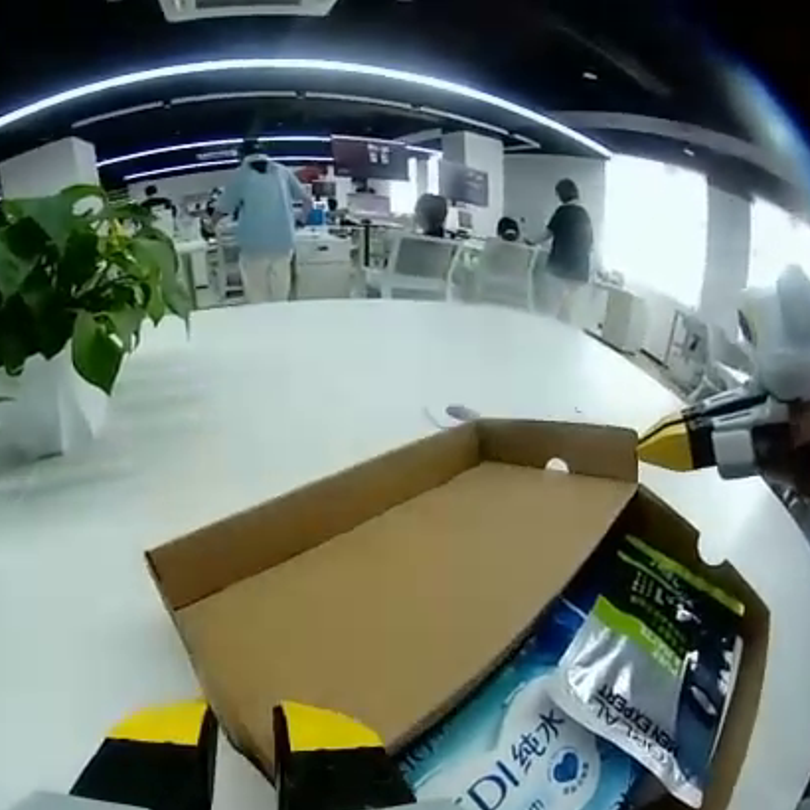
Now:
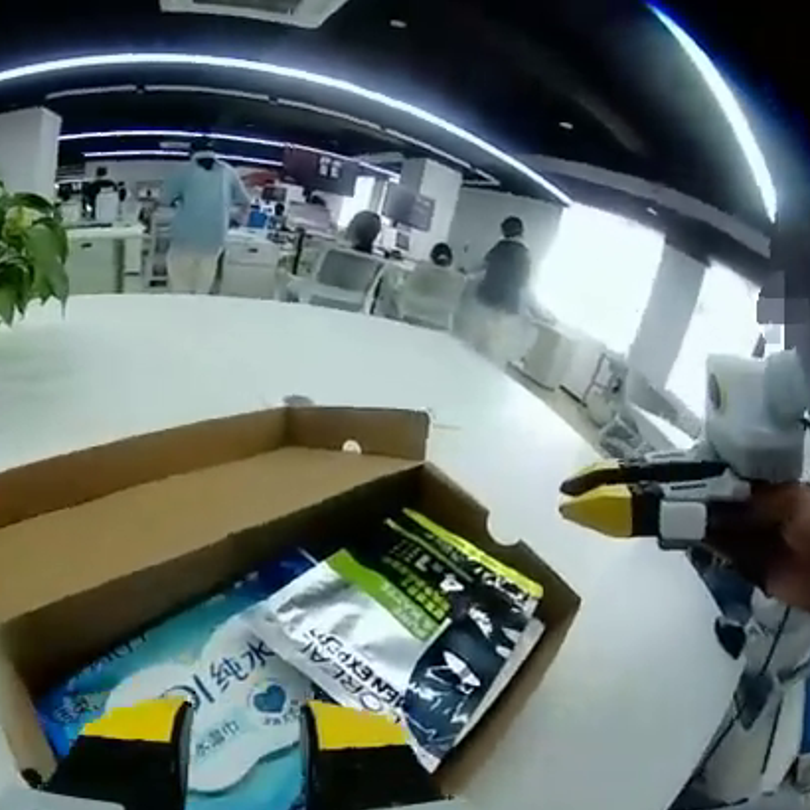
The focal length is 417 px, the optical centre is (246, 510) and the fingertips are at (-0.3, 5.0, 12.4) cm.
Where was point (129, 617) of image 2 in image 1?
[436, 718]
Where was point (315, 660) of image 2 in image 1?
[609, 722]
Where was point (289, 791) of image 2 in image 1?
out of view
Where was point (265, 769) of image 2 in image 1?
out of view
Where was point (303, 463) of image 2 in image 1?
[514, 487]
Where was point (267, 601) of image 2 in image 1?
[558, 667]
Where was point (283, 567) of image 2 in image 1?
[558, 625]
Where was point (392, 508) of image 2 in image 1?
[617, 538]
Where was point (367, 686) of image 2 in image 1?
[649, 737]
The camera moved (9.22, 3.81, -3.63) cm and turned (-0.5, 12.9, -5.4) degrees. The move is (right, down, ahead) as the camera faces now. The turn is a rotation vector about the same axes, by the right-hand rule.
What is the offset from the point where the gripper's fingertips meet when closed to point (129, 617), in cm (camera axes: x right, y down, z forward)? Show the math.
Match in image 1: (436, 718)
Lens distortion: too large to triangulate
Depth ≈ 19.1 cm
Right of the camera ≈ -5.6 cm
Down from the camera ≈ 5.1 cm
Offset = (right, down, depth) − fingertips = (-5.6, 5.1, 19.1) − (-0.3, 5.0, 12.4) = (-5.3, 0.1, 6.7) cm
If I closed now, would that point be between the fingertips? no
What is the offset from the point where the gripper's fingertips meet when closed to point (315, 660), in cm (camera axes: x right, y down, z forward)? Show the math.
Match in image 1: (609, 722)
Lens distortion: too large to triangulate
Depth ≈ 18.2 cm
Right of the camera ≈ 3.2 cm
Down from the camera ≈ 6.9 cm
Offset = (right, down, depth) − fingertips = (3.2, 6.9, 18.2) − (-0.3, 5.0, 12.4) = (3.5, 1.9, 5.8) cm
If I closed now, would that point be between the fingertips? no
